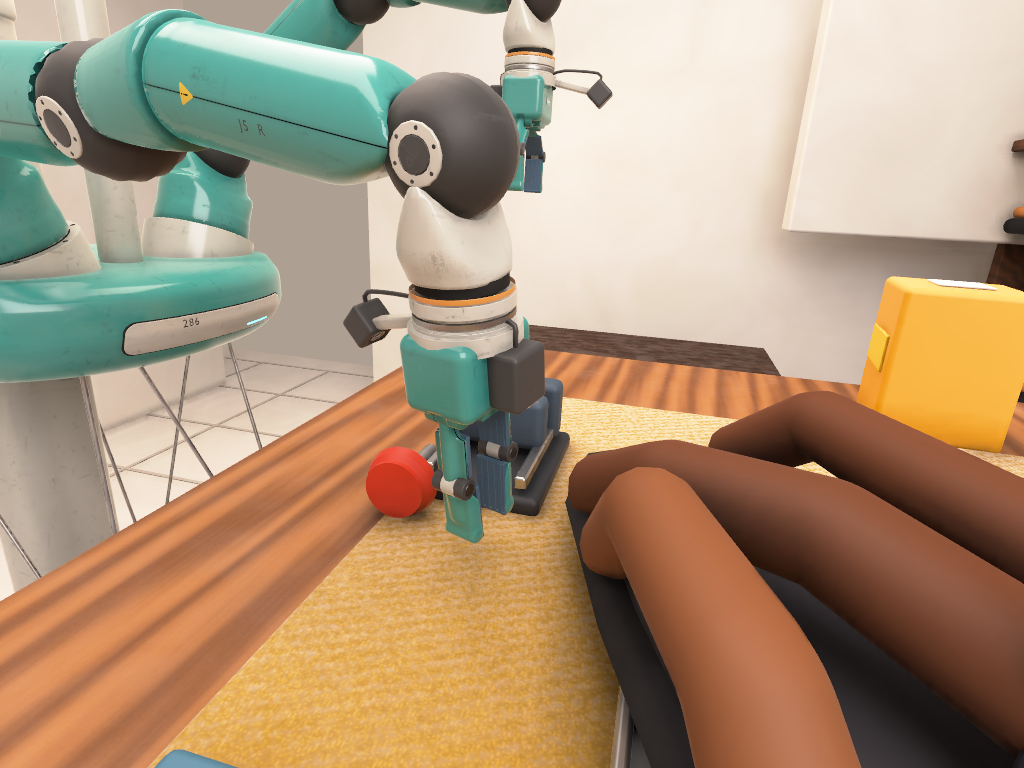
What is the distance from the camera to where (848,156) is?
175.5 centimetres

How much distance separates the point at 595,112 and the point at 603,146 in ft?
0.408

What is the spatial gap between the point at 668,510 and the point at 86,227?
8.965 ft

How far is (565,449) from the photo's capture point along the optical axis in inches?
23.03

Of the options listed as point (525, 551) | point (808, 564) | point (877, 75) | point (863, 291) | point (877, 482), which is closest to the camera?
point (808, 564)

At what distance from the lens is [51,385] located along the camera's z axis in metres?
0.887

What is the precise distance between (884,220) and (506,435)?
1.887 metres

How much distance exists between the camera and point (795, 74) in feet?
6.412

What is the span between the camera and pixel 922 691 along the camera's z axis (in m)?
0.247

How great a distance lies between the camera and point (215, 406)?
2753 millimetres

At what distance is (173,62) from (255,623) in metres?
0.330

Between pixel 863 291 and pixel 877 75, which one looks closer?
pixel 877 75

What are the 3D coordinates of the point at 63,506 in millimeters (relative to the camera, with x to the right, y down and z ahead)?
(-728, 199, 930)

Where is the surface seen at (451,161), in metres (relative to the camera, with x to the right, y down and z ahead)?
(-0.029, -0.106, 0.273)

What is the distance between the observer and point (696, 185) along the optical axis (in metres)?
2.132

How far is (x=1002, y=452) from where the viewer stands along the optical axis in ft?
2.172

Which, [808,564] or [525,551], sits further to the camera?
[525,551]

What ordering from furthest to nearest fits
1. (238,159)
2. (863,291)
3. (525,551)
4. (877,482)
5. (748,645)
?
(863,291), (238,159), (525,551), (877,482), (748,645)

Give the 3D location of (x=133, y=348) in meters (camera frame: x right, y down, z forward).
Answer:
(-0.439, -0.041, 0.665)

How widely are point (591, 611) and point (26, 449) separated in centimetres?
93.6

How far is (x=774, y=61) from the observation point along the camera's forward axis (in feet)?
6.428

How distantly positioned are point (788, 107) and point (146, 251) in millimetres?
2032

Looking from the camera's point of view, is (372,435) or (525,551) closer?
(525,551)
